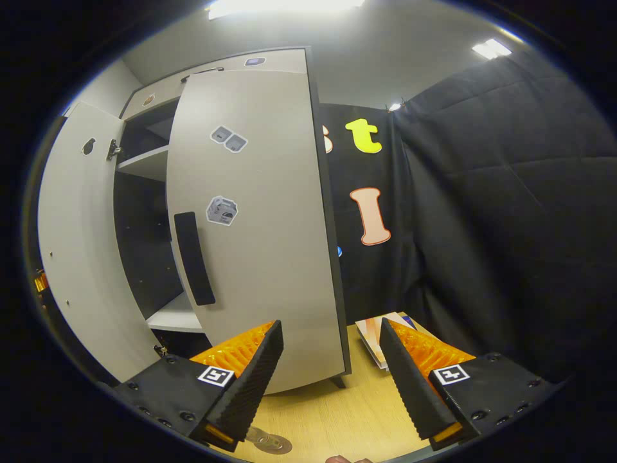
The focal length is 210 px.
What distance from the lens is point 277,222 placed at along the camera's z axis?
332 mm

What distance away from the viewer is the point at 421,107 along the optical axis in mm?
799

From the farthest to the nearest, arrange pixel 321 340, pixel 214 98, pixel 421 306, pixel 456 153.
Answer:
1. pixel 421 306
2. pixel 456 153
3. pixel 321 340
4. pixel 214 98

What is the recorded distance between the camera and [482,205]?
0.605 m

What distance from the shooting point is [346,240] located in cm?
91.8

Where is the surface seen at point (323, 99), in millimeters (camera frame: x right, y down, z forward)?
(67, -937, 1037)

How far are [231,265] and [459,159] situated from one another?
96.8 centimetres

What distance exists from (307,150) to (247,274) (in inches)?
10.34

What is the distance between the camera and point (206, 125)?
0.280 meters

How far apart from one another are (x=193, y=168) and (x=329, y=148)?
2.619 ft

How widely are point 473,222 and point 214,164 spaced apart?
0.932 meters

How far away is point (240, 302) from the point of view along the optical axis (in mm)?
326

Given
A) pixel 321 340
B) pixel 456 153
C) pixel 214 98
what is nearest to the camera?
pixel 214 98

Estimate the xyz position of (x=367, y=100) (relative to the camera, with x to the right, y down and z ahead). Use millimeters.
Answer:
(392, -1077, 1147)

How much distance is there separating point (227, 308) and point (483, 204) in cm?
93.7

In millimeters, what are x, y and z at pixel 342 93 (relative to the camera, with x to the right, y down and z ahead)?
(197, -1058, 1073)

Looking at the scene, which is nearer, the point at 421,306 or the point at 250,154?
the point at 250,154

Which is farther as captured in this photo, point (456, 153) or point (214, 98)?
point (456, 153)

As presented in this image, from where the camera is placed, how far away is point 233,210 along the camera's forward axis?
311mm

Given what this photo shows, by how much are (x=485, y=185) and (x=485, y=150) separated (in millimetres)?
168

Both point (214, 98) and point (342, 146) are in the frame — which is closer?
point (214, 98)

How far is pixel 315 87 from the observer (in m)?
0.327

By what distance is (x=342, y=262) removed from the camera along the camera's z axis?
2.962 ft
